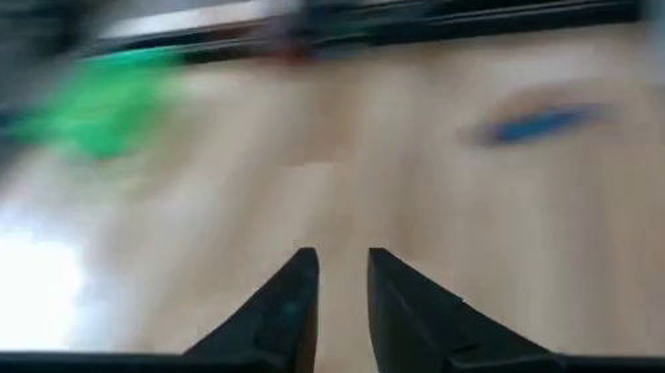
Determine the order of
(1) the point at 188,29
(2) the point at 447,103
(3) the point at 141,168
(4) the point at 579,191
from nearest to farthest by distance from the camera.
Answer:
(4) the point at 579,191 → (2) the point at 447,103 → (3) the point at 141,168 → (1) the point at 188,29

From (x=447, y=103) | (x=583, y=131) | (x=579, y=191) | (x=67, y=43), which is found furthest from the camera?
(x=67, y=43)

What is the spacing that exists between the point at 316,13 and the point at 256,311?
1.667 ft

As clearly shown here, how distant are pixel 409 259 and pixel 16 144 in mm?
557

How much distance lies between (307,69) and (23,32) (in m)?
3.215

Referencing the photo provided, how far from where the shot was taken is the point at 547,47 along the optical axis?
45.5 centimetres

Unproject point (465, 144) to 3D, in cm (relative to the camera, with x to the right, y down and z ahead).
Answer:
(11.5, -3.6, 38.4)

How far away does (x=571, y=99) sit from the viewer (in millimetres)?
393

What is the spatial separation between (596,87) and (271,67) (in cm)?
36.0

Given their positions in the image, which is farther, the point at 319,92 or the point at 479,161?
the point at 319,92

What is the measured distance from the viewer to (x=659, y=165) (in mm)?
325

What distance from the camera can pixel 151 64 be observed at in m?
0.555

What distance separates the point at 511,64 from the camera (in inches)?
17.64

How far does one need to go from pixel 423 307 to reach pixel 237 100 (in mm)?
486

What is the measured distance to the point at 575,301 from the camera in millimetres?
269

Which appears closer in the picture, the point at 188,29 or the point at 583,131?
the point at 583,131

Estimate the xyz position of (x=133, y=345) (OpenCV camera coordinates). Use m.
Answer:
(-0.150, 0.120, 0.314)

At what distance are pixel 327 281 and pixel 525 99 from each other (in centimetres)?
25.2

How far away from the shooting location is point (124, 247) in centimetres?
39.0

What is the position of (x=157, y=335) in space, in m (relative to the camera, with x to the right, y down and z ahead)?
(-0.132, 0.112, 0.316)

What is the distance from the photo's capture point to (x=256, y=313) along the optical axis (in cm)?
6.8

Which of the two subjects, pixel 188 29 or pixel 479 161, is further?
pixel 188 29

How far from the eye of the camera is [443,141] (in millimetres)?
393
